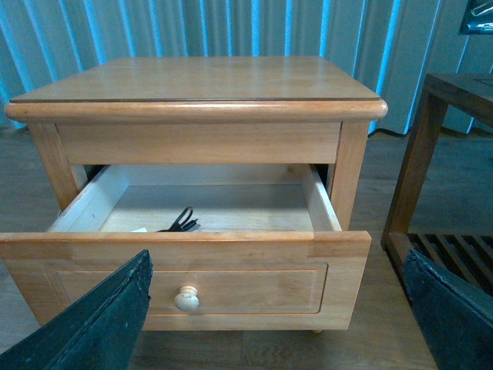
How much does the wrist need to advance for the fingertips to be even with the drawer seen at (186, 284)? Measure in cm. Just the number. 15.5
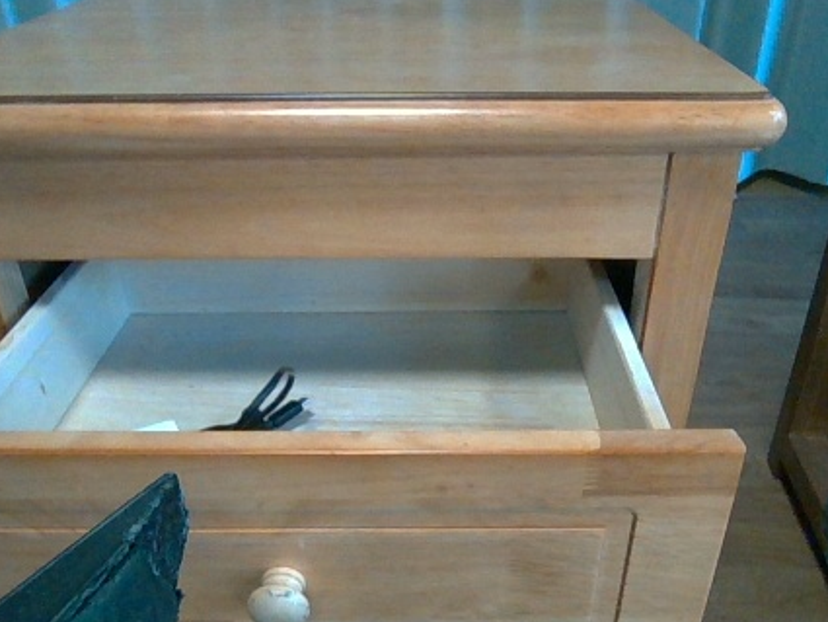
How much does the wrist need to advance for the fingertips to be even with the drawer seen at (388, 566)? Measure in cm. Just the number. 15.6
